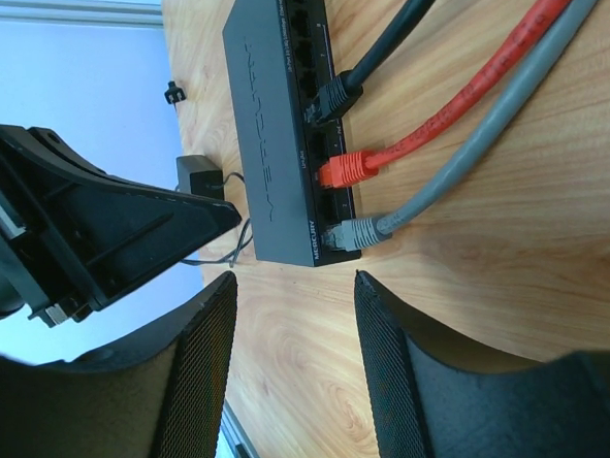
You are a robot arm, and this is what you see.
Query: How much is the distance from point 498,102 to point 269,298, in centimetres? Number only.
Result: 27.1
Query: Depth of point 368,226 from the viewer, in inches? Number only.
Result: 6.3
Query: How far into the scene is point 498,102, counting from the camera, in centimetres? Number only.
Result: 10.8
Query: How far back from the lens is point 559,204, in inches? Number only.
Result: 4.0
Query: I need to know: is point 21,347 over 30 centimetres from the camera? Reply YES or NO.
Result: YES
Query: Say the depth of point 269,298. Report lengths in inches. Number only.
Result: 13.7
